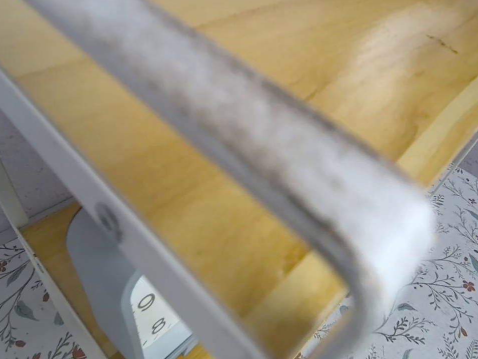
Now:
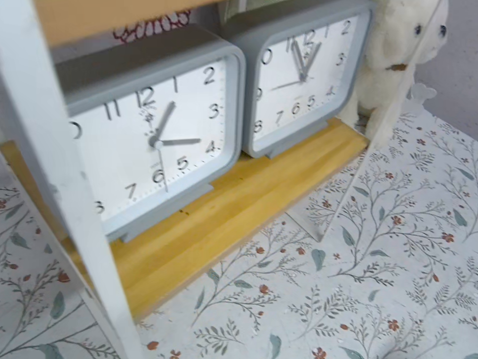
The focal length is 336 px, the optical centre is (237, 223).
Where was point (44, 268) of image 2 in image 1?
[55, 343]
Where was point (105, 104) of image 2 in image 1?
hidden
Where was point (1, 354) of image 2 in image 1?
out of view
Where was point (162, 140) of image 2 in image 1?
hidden
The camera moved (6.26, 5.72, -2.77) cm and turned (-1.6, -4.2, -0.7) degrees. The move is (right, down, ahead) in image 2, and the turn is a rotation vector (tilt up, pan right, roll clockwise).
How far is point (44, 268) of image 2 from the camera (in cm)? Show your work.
Match in image 1: (55, 343)
Lens distortion: small, but non-square pixels can throw off triangulation
Estimated depth ≈ 39.5 cm
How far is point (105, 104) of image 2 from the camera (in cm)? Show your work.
Match in image 1: hidden, so can't triangulate
Estimated depth ≈ 18.3 cm
